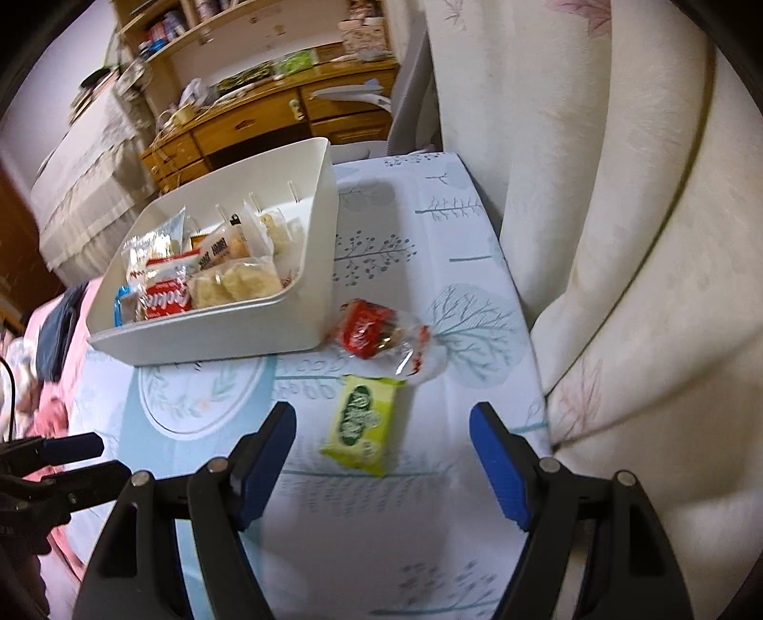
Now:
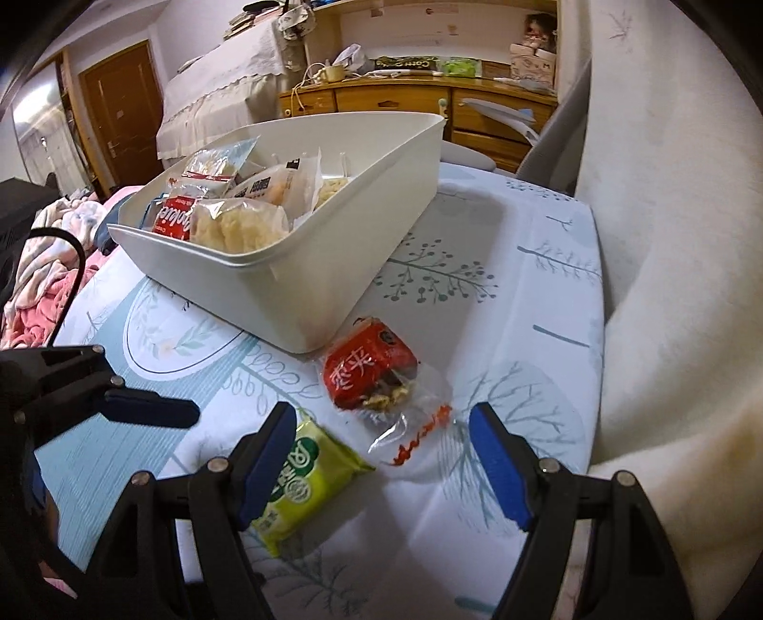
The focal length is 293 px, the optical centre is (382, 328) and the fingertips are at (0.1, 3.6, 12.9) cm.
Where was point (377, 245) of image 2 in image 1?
[329, 251]
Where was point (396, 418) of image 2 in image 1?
[401, 346]
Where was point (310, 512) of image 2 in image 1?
[388, 425]
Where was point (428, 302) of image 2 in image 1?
[376, 276]
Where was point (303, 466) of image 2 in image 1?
[365, 404]
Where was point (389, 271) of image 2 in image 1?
[339, 267]
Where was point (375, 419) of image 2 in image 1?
[390, 353]
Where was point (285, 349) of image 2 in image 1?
[305, 349]
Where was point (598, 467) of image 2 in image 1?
[532, 321]
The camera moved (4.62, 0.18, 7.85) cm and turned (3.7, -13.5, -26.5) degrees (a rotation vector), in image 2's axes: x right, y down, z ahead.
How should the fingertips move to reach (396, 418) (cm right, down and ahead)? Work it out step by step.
Same point in image 1: (401, 346)
Lens distortion: small
Without the rotation = (401, 346) rotated by (-3.7, 13.5, 26.5) degrees = (455, 389)
Disparity in x = 455 − 396 = 59 px
Pixels from centre = 455 − 382 = 73 px
Depth = (focal length × move right − pixels from centre × move ahead) ÷ disparity = (293 × 4.62 − 73 × 7.85) ÷ 59 = (1353.66 − 573.05) ÷ 59 = 780.61 ÷ 59 = 13.2 cm
Right of the camera ≈ 0.7 cm
Down from the camera ≈ 4.2 cm
From the fingertips = (right, down, depth) − fingertips = (0.7, 4.2, 13.2) − (0.1, 3.6, 12.9) = (0.6, 0.6, 0.3) cm
If I closed now, would that point be between the fingertips? yes
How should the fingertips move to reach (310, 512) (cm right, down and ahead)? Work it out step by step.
Same point in image 1: (388, 425)
Lens distortion: too large to triangulate
Estimated depth ≈ 11.2 cm
Right of the camera ≈ -3.3 cm
Down from the camera ≈ 8.4 cm
From the fingertips = (right, down, depth) − fingertips = (-3.3, 8.4, 11.2) − (0.1, 3.6, 12.9) = (-3.4, 4.8, -1.7) cm
If I closed now, would that point be between the fingertips? no
